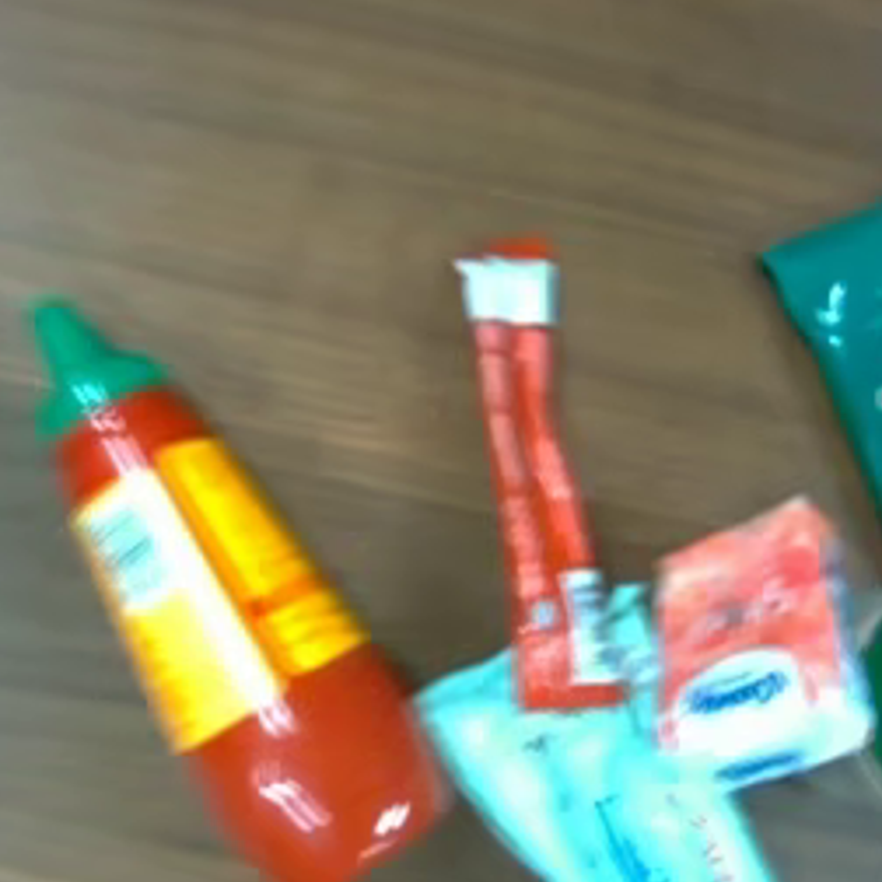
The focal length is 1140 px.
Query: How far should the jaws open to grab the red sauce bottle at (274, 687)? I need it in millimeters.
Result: About 53 mm.
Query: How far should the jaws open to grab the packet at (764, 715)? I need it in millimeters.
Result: About 53 mm.
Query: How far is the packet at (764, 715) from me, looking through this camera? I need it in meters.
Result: Its depth is about 0.298 m.
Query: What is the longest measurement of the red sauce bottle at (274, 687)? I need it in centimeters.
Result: It's 18.3 cm long.
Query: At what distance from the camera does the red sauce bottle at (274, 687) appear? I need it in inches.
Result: I'd say 11.5 in.
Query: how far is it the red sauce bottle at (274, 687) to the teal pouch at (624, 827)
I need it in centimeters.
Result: Approximately 11.5 cm.
